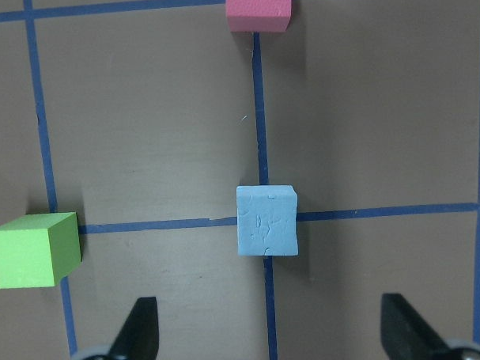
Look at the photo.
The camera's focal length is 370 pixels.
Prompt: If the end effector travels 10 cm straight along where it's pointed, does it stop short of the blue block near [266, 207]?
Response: Yes.

